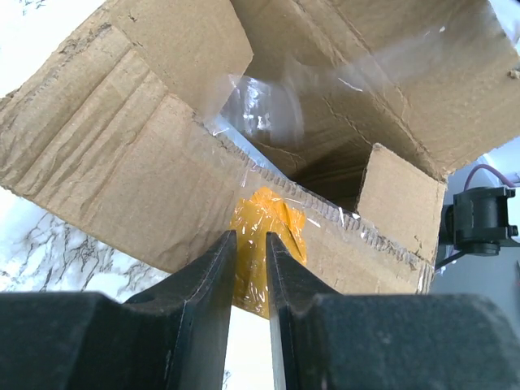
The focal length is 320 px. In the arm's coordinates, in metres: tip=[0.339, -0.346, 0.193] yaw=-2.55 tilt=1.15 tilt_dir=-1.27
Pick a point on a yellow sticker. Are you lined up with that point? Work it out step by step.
Yellow sticker: at (262, 214)
Going straight down, the gripper lands at: (247, 239)
Offset right in the picture ≈ 0.009 m
Offset up in the picture ≈ 0.011 m
Picture right, in the arm's axes = (cos(yaw), sin(yaw)) = (cos(-2.55), sin(-2.55)) = (-0.830, -0.558)
Picture up, in the arm's axes = (-sin(yaw), cos(yaw)) = (0.558, -0.830)
Move = offset right × picture right + offset up × picture up = 0.009 × (-0.830, -0.558) + 0.011 × (0.558, -0.830) = (-0.001, -0.014) m
Target = tip + move = (0.339, -0.346) + (-0.001, -0.014) = (0.338, -0.360) m
Distance to move = √((-0.001)² + (-0.014)²) = 0.014 m
Lined up (within 0.02 m)? 0.014 < 0.02, so yes
